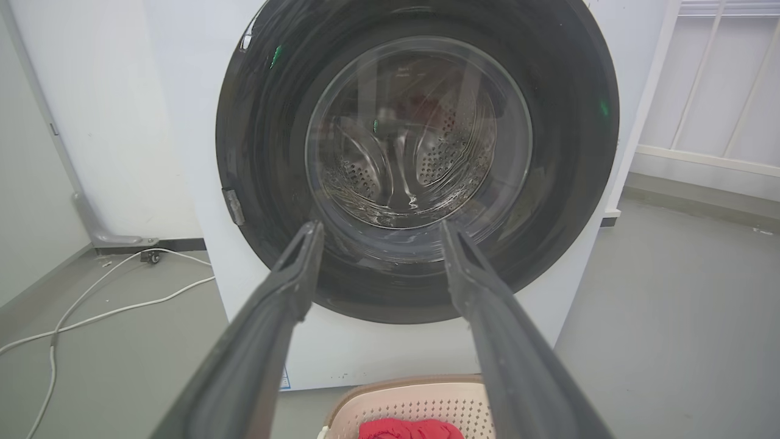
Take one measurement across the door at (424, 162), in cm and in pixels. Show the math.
True span ~ 48.7 cm
Edges: (217, 162), (612, 162)
Span in pixels = 612 - 217 = 395 px
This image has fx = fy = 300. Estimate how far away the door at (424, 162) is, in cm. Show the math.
Depth = focal length * true span / span in pixels = 300 * 48.7 / 395 = 37.0 cm
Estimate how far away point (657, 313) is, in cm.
79.7
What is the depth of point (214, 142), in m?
0.354
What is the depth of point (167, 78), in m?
0.321
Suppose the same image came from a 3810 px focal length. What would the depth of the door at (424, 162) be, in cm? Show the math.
Depth = focal length * true span / span in pixels = 3810 * 48.7 / 395 = 469.7 cm
